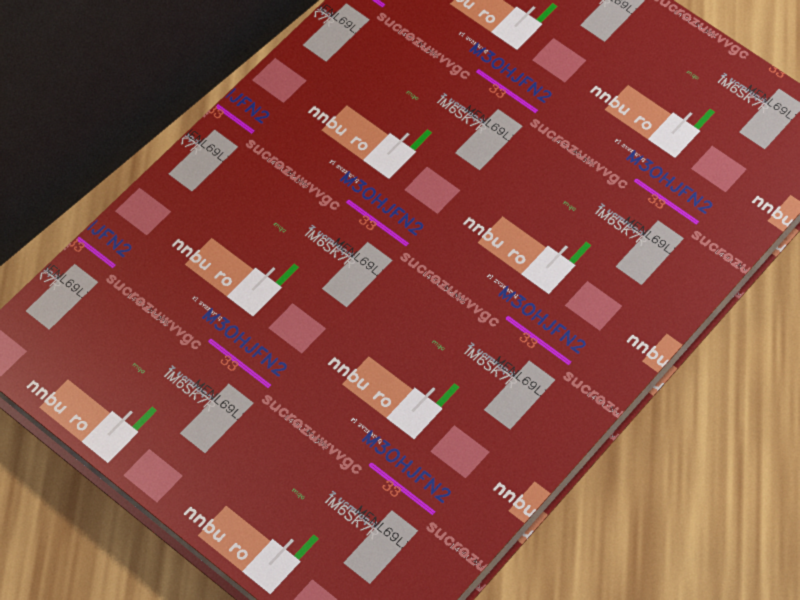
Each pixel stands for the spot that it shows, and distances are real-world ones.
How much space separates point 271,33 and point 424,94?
0.168 ft

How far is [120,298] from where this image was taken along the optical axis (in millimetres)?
604

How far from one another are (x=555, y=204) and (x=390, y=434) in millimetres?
78

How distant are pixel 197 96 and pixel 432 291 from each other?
0.093m

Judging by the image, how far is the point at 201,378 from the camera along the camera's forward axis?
593 millimetres

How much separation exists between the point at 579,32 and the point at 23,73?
0.513 feet

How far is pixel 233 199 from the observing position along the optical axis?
61.8cm

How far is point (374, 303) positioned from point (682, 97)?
10.2 centimetres

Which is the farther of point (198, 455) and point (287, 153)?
point (287, 153)

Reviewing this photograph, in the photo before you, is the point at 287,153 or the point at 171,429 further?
the point at 287,153

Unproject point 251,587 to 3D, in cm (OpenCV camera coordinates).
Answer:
(-3.5, 6.8, 56.7)

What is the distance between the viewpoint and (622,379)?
23.34 inches

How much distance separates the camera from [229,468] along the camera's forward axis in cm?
58.2

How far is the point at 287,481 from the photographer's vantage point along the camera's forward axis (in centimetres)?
58.0

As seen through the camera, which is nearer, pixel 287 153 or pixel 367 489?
pixel 367 489

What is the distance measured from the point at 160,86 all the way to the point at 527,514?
0.152m

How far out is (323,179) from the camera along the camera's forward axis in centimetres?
62.1

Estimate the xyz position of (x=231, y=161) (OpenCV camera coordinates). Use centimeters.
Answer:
(-4.4, -3.6, 62.4)

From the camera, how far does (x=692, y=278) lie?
1.990 feet

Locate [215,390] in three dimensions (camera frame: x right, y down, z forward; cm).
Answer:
(-4.6, 2.2, 59.2)

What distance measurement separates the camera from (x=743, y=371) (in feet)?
1.999
